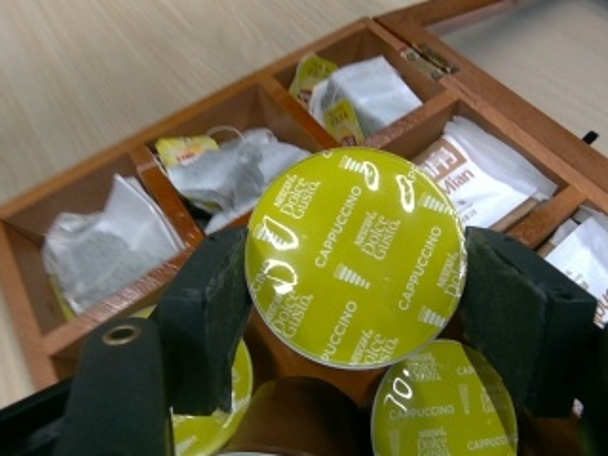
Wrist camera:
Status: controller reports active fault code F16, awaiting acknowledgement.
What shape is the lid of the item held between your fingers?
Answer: The lid is round.
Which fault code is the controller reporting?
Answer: The controller is reporting fault code F16.
distance from camera to the spot at pixel (141, 301)? Answer in cm. Reply in plain English.
Answer: From where the picture was taken, the spot at pixel (141, 301) is about 14.3 centimeters away.
I want to know how far the yellow-green Cappuccino capsule at (354, 257) is from the camera. Answer in cm. Reply in plain English.
Answer: The photo places the yellow-green Cappuccino capsule at (354, 257) at a depth of 8.9 centimeters.
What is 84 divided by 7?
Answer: It's 12
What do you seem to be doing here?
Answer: Picking or placing a coffee capsule
Looking at this photo, is the spot at pixel (493, 320) or the spot at pixel (33, 92) farther from where the picture was taken? Reply in plain English.
Answer: Of the spot at pixel (493, 320) and the spot at pixel (33, 92), the one with the larger depth is the spot at pixel (33, 92).
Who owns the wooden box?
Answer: Can't tell from the photo
